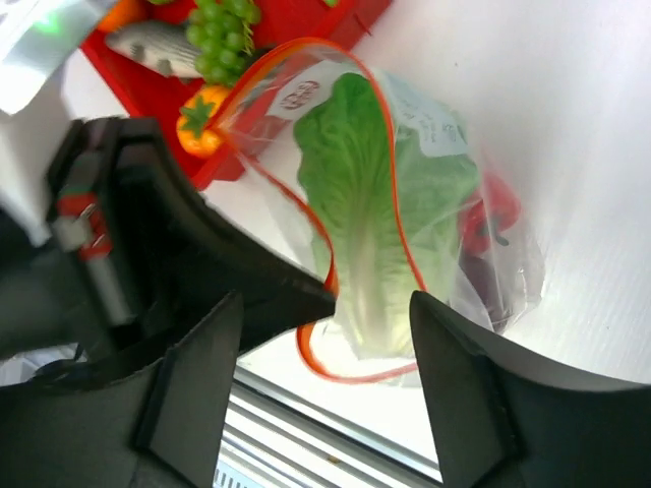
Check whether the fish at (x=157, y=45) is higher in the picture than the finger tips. Yes.
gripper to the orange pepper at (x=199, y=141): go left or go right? Left.
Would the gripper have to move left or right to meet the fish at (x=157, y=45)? Left.
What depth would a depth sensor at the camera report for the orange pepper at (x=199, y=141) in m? 0.405 meters.
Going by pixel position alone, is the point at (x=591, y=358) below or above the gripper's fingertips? Below.
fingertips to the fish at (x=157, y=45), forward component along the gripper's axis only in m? 0.394 meters.
